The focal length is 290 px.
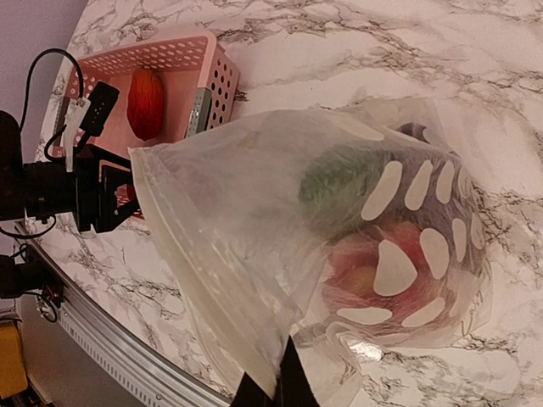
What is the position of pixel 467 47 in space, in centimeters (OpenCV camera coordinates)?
(22.3, -16.9, 23.7)

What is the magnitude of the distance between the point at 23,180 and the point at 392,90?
1.238ft

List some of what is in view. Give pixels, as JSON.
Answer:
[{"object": "zipper", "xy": [182, 264]}]

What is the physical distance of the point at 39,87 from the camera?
53.5 centimetres

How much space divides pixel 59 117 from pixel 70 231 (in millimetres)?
225

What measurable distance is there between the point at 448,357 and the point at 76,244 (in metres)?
0.60

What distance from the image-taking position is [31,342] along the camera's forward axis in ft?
1.91

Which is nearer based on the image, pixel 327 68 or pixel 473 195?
pixel 473 195

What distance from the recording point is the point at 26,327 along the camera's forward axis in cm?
59.1

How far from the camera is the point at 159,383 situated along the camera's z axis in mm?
385

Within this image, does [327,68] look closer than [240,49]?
Yes

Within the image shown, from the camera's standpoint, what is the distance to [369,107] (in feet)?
0.91

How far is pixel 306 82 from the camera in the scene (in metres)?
0.31

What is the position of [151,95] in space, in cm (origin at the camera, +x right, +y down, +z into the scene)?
(-14.8, -13.9, 34.8)

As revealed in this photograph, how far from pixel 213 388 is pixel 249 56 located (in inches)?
17.54

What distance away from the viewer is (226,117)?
325 mm

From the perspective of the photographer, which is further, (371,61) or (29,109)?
(29,109)

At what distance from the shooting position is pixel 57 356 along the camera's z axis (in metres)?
0.52
